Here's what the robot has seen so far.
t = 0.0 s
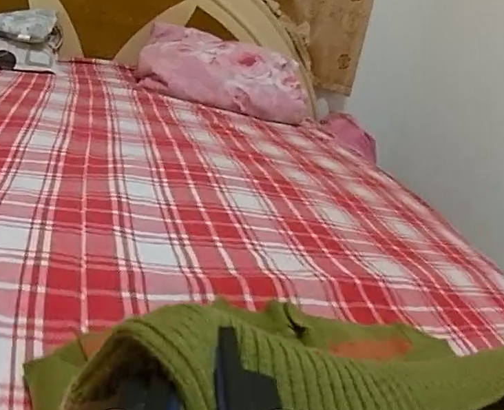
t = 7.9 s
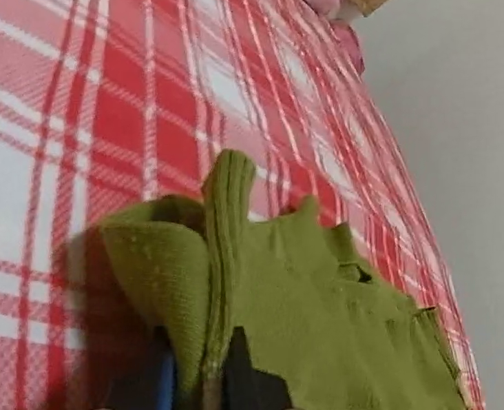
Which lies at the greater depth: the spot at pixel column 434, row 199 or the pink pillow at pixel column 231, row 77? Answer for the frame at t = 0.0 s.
the spot at pixel column 434, row 199
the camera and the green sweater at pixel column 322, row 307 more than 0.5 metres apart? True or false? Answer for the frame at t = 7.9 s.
false
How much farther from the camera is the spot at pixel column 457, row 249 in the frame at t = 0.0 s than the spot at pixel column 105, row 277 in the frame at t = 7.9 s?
0.6 metres
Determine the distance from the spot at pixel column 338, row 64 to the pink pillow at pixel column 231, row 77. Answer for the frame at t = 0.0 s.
0.8 metres
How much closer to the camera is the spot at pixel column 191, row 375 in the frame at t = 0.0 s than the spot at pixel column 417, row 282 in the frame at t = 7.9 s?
0.4 metres
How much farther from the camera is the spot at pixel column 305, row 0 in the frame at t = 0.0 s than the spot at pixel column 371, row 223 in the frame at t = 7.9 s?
1.2 metres
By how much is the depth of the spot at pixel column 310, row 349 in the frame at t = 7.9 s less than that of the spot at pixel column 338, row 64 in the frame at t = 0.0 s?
1.6 metres
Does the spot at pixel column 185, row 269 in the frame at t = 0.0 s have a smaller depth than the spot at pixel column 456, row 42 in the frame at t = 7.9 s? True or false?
true
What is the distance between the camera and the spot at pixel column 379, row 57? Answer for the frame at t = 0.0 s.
1.9 metres
